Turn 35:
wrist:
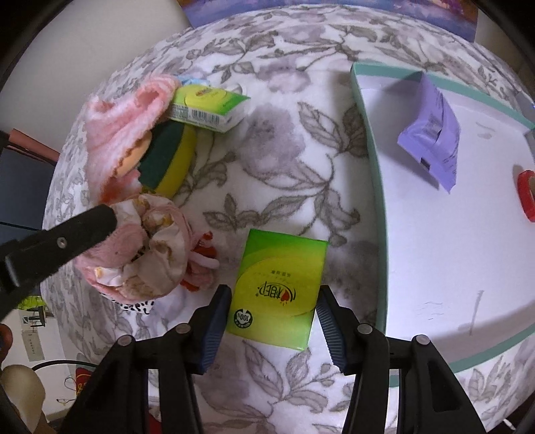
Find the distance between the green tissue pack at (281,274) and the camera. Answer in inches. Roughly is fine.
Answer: around 4 in
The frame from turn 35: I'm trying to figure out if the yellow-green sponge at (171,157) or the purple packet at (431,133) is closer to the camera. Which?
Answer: the purple packet
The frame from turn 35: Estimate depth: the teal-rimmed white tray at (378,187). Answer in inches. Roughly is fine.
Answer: around 4 in
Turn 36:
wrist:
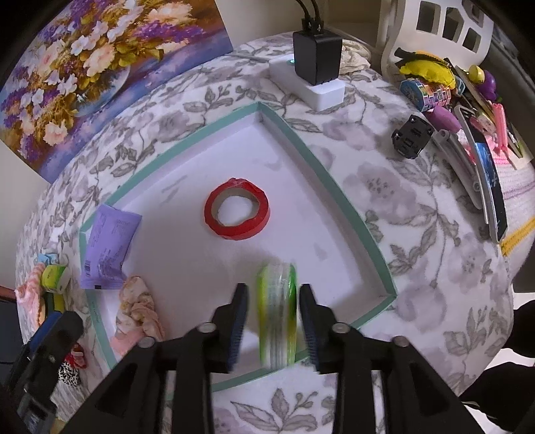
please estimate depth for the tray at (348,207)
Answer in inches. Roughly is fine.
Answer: around 6 in
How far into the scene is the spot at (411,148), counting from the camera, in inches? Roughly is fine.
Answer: around 6 in
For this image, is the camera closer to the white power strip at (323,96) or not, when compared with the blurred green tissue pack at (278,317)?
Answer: nope
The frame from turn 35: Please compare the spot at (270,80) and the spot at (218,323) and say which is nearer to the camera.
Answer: the spot at (218,323)
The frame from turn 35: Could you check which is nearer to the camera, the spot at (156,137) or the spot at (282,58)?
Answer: the spot at (156,137)
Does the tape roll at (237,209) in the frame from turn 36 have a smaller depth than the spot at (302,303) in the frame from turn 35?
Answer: nope
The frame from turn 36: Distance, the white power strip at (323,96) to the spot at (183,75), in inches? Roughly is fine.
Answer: around 11 in
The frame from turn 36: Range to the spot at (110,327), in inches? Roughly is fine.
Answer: around 7 in
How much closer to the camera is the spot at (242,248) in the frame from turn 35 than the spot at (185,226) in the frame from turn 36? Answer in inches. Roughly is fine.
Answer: 2 in
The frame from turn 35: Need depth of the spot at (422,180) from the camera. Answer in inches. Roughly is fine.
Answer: around 5 in
